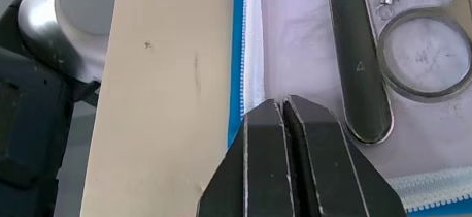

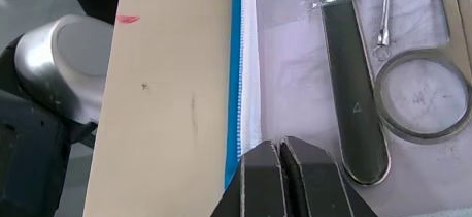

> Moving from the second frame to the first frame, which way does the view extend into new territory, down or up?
down
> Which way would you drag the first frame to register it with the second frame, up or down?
down
